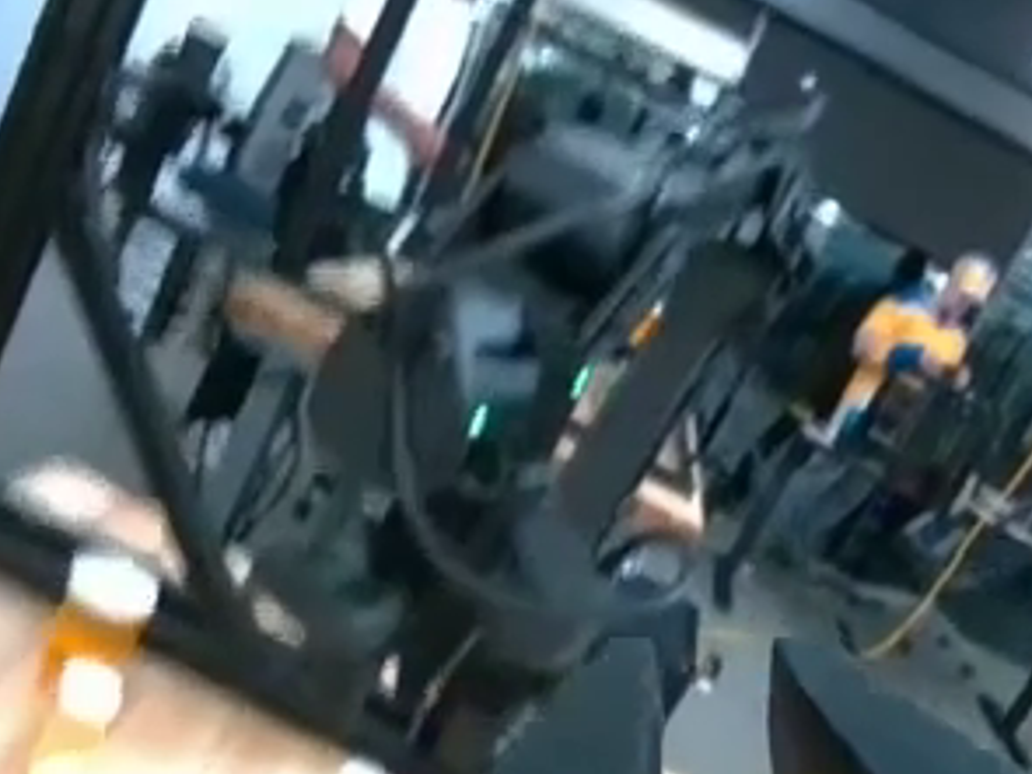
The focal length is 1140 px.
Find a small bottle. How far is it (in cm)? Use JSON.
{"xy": [103, 614], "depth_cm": 58.2}
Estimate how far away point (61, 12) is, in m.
0.583
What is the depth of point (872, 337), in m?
4.126
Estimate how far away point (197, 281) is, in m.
1.746
